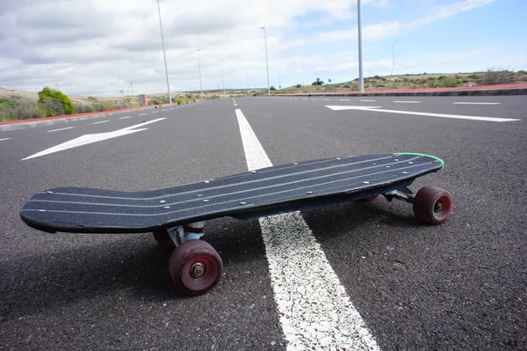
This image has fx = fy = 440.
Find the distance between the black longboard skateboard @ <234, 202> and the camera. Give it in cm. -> 56.6 cm.
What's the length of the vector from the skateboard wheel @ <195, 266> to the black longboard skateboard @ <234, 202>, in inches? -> 3.7 in.
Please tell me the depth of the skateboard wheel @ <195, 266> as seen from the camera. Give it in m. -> 0.528 m.
